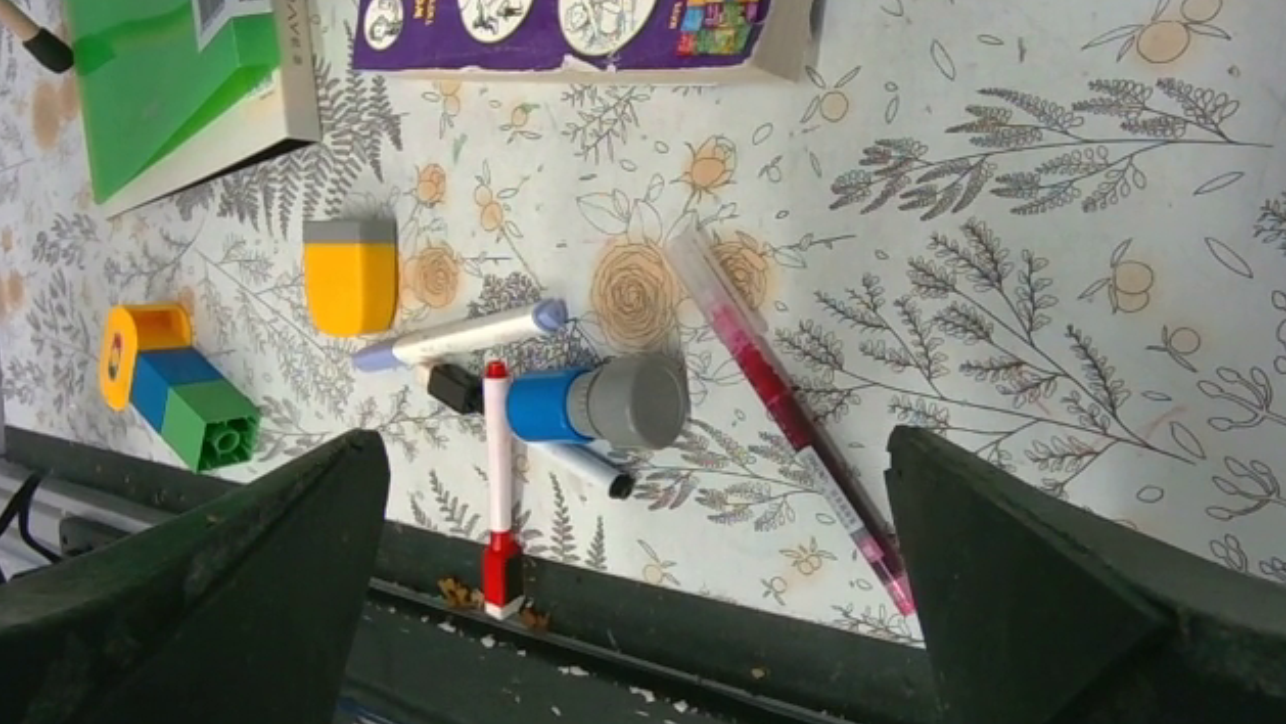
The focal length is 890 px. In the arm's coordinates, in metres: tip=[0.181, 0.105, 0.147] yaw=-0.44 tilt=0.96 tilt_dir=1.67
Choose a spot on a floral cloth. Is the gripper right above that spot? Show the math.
Floral cloth: at (1098, 217)
Spot straight below the gripper: (922, 361)
Gap right in the picture ≈ 0.047 m
Gap up in the picture ≈ 0.042 m
Picture right, in the arm's axes = (cos(yaw), sin(yaw)) = (cos(-0.44), sin(-0.44)) = (0.905, -0.426)
Picture up, in the arm's axes = (-sin(yaw), cos(yaw)) = (0.426, 0.905)
Move = gap right * picture right + gap up * picture up = 0.047 * (0.905, -0.426) + 0.042 * (0.426, 0.905) = (0.060, 0.018) m
Goal = tip + move = (0.181, 0.105) + (0.060, 0.018) = (0.241, 0.123) m
Length of the move = sqrt(0.060^2 + 0.018^2) = 0.063 m
Lined up (within 0.02 m)? 0.063 >= 0.02, so no
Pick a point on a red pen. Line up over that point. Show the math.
Red pen: at (687, 252)
Spot straight below the gripper: (922, 361)
Gap right in the picture ≈ -0.078 m
Gap up in the picture ≈ 0.033 m
Picture right, in the arm's axes = (cos(yaw), sin(yaw)) = (cos(-0.44), sin(-0.44)) = (0.905, -0.426)
Picture up, in the arm's axes = (-sin(yaw), cos(yaw)) = (0.426, 0.905)
Move = gap right * picture right + gap up * picture up = -0.078 * (0.905, -0.426) + 0.033 * (0.426, 0.905) = (-0.057, 0.063) m
Goal = tip + move = (0.181, 0.105) + (-0.057, 0.063) = (0.124, 0.168) m
Length of the move = sqrt((-0.057)^2 + 0.063^2) = 0.085 m
Lined up before the move (within 0.02 m)? 0.085 >= 0.02, so no
